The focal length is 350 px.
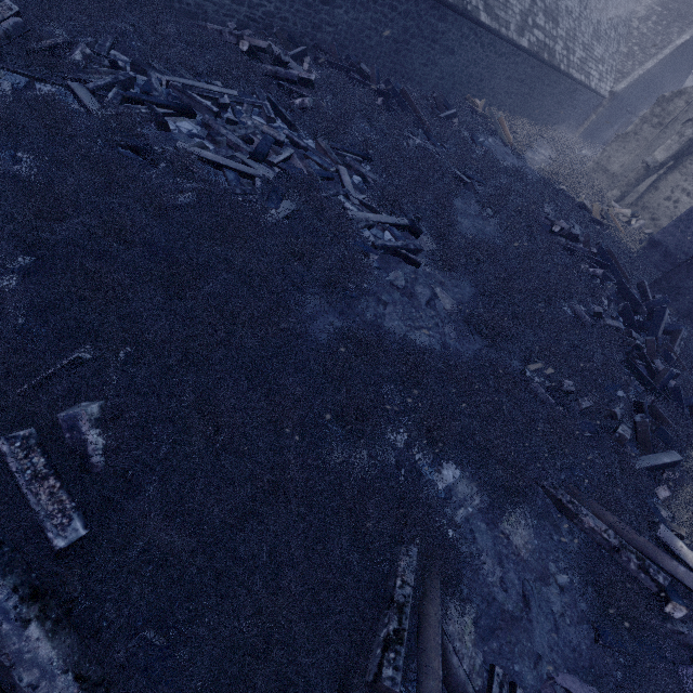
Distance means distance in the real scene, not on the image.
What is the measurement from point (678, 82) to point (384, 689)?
41.2 meters

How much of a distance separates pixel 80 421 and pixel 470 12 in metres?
17.4

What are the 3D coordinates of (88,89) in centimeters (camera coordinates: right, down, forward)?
(-407, -406, 546)

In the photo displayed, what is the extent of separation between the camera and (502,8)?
13.9m

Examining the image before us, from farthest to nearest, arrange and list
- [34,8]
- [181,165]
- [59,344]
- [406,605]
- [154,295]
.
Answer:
1. [34,8]
2. [181,165]
3. [154,295]
4. [59,344]
5. [406,605]

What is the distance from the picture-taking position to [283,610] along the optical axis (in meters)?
2.53

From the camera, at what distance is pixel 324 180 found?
23.2 ft

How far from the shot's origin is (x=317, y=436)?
355 centimetres

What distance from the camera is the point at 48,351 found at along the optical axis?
3.03 m

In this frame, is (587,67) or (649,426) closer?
(649,426)

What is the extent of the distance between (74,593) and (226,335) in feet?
7.61

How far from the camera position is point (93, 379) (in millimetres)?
2914

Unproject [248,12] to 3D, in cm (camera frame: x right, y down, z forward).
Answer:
(-263, -897, 930)

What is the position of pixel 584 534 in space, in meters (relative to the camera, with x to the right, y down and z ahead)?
(3.11, 2.45, 4.53)

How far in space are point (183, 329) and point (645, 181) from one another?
19.8 metres

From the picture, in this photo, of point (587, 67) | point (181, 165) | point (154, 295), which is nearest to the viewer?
point (154, 295)

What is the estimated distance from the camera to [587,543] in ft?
14.1

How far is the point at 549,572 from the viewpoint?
13.0 ft

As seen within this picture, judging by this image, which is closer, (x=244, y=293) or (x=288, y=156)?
(x=244, y=293)

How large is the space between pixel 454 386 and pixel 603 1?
28955 millimetres

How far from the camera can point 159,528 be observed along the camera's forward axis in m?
2.69

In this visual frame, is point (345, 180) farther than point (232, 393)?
Yes

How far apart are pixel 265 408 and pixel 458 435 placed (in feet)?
7.81
